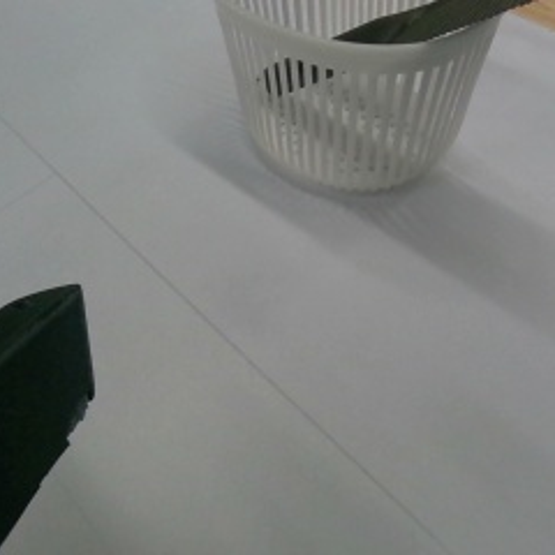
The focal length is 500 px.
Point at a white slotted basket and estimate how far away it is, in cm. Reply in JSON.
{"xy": [354, 121], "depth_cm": 22.6}
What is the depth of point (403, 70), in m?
0.199
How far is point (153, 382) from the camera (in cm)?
22.9
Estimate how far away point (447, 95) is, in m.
0.222
